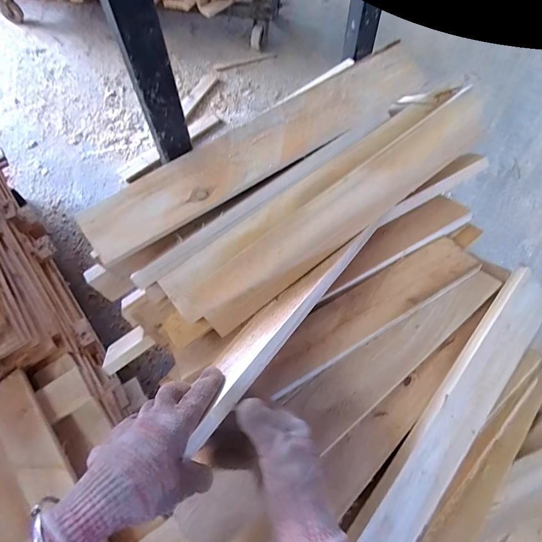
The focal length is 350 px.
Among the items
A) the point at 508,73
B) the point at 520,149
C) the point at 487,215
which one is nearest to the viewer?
the point at 487,215

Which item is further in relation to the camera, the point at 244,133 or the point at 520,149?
the point at 520,149

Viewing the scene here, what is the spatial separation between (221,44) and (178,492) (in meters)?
2.045

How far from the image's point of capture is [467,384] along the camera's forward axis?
440 millimetres

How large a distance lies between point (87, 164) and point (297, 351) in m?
1.351

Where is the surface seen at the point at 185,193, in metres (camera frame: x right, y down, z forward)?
(-0.105, -0.096, 0.432)

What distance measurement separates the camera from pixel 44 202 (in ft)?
4.374

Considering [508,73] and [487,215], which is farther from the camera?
[508,73]

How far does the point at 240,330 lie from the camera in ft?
1.455

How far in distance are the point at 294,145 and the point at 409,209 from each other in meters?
0.210

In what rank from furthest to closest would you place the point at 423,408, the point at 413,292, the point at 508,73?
the point at 508,73
the point at 413,292
the point at 423,408

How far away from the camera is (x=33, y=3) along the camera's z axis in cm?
175.3

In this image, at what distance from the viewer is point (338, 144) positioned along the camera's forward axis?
1.564 ft

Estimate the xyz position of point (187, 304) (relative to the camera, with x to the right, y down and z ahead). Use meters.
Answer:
(-0.106, 0.043, 0.445)

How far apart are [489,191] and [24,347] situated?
1610 mm

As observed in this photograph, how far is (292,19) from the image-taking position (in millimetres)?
1914

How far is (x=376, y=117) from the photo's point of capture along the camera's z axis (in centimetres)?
48.8

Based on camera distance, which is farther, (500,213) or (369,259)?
(500,213)

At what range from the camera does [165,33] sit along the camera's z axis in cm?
183.9

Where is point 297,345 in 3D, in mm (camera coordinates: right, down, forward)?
(36, 101, 473)

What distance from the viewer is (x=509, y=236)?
132.5 cm

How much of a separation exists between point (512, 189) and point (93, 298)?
1.663 meters

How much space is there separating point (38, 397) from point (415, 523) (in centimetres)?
67.5
